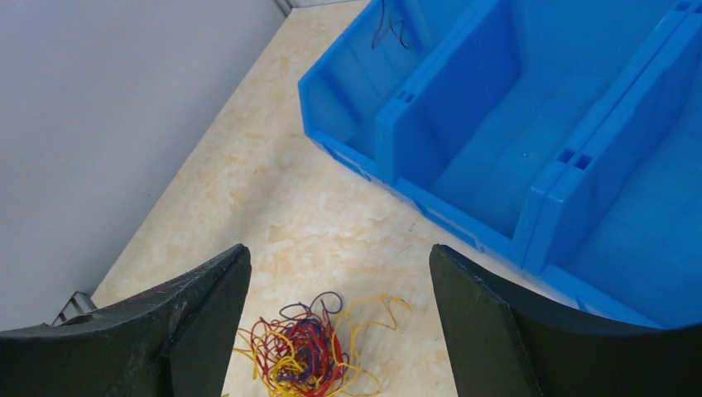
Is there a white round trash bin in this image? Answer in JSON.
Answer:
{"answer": false}
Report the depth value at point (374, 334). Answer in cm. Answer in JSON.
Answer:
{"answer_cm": 35.1}
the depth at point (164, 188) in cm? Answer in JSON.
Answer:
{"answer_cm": 71.8}
